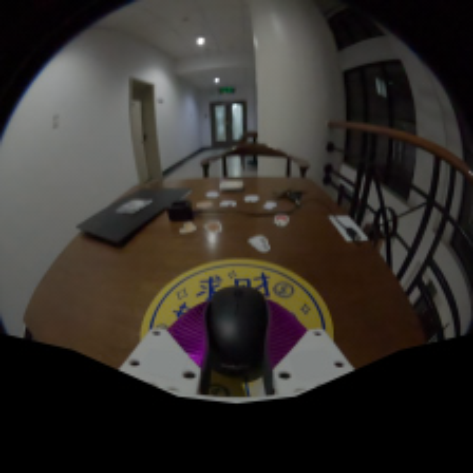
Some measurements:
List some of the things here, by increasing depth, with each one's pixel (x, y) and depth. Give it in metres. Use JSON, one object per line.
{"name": "round yellow mouse pad", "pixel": [281, 286], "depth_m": 0.232}
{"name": "white card", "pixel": [260, 243], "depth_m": 0.315}
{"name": "white card", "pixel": [343, 222], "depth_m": 0.366}
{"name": "white sticker", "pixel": [214, 226], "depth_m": 0.368}
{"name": "small black box", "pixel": [180, 210], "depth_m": 0.384}
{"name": "black laptop", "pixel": [121, 220], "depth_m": 0.386}
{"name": "white sticker", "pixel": [281, 218], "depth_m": 0.390}
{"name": "small white box", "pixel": [235, 184], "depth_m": 0.538}
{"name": "wooden chair", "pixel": [260, 150], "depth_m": 1.220}

